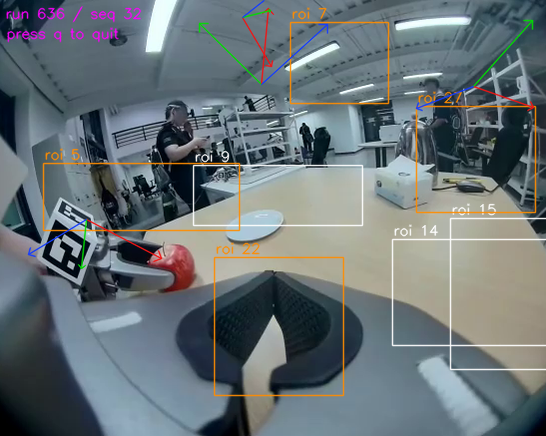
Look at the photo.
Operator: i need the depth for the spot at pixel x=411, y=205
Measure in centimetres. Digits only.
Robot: 28.4
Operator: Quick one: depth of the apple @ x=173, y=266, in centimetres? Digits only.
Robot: 20.7
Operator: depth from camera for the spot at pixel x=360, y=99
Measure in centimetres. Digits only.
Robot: 401.7
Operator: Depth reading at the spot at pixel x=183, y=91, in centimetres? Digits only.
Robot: 228.4
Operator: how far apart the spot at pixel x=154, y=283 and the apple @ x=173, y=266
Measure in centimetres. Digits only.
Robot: 3.9
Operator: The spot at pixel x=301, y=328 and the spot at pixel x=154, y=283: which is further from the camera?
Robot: spot at pixel x=154, y=283
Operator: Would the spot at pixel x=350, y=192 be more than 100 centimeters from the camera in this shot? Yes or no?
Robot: No.
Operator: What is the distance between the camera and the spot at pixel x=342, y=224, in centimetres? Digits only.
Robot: 31.2
